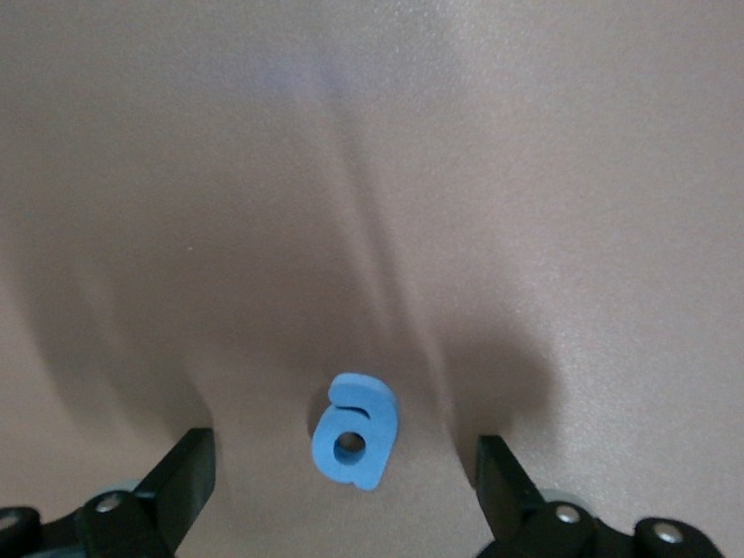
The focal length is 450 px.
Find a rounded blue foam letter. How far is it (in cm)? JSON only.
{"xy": [363, 409], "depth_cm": 13.7}
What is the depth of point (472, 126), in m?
0.126
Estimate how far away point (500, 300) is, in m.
0.133
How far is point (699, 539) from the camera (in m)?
0.094
